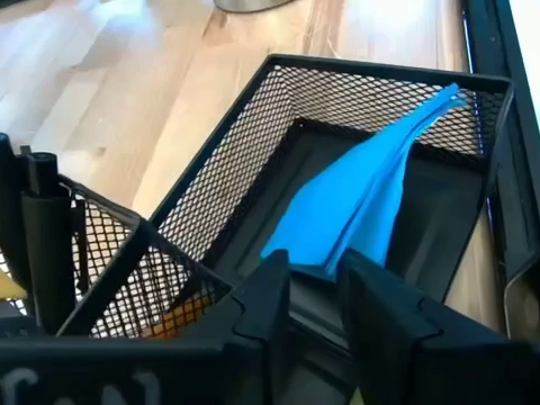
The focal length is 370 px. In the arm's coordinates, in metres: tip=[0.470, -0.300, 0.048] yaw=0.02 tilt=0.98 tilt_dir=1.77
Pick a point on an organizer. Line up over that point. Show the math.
Organizer: at (219, 191)
Where the gripper would land: (330, 322)
Gap right in the image ≈ -0.048 m
Gap up in the image ≈ 0.065 m
Image right, in the arm's axes = (cos(yaw), sin(yaw)) = (cos(0.02), sin(0.02)) = (1.000, 0.020)
Image up, in the arm's axes = (-sin(yaw), cos(yaw)) = (-0.020, 1.000)
Move = gap right × image right + gap up × image up = -0.048 × (1.000, 0.020) + 0.065 × (-0.020, 1.000) = (-0.049, 0.064) m
Goal = tip + move = (0.470, -0.300) + (-0.049, 0.064) = (0.421, -0.236) m
Distance to move = √((-0.049)² + 0.064²) = 0.081 m
Lined up before moving (within 0.02 m)? 0.081 ≥ 0.02, so no
